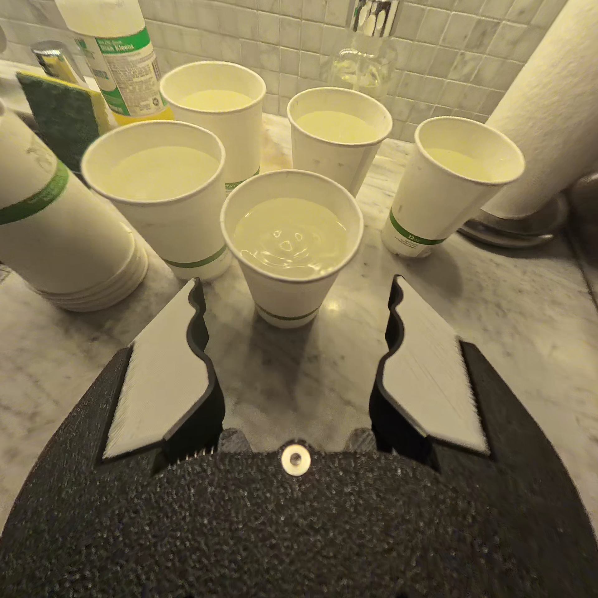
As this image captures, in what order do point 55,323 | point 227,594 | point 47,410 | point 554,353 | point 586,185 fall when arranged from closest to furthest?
point 227,594, point 47,410, point 55,323, point 554,353, point 586,185

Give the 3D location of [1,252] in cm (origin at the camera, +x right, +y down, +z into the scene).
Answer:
(-19.6, -3.0, 16.5)

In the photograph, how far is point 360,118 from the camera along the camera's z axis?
0.24 meters

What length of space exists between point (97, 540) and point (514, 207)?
398 millimetres

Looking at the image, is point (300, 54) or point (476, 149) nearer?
point (476, 149)

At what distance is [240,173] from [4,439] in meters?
0.28

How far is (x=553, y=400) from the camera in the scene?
0.22 meters

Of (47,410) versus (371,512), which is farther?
(47,410)

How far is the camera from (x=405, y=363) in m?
0.08

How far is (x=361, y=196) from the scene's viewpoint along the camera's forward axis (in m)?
0.33

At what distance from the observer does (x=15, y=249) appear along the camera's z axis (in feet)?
0.54

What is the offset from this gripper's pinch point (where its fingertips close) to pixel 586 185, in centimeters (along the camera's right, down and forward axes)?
(34.9, -12.4, 15.2)

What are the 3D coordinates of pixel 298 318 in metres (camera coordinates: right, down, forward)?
(-0.001, 0.016, 0.204)

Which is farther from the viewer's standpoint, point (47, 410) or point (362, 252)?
point (362, 252)

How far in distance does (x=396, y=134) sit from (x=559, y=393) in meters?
0.39

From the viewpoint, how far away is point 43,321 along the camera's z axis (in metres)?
0.22

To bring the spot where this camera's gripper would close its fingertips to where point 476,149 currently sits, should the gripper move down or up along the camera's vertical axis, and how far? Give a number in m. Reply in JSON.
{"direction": "up", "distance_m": 0.121}

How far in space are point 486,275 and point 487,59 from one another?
0.858 ft

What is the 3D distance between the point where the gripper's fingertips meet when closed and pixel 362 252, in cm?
15.4

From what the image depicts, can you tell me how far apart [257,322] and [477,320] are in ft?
0.72

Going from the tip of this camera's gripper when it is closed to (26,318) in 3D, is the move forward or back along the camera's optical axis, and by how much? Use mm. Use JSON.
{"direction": "forward", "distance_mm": 67}

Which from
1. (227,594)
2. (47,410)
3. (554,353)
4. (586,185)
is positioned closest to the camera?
(227,594)

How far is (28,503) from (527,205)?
0.41 meters

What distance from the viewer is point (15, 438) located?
0.585 feet

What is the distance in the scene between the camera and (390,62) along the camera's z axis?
0.27m

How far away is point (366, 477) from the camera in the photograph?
49mm

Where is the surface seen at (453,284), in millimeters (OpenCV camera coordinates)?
(168, -16, 273)
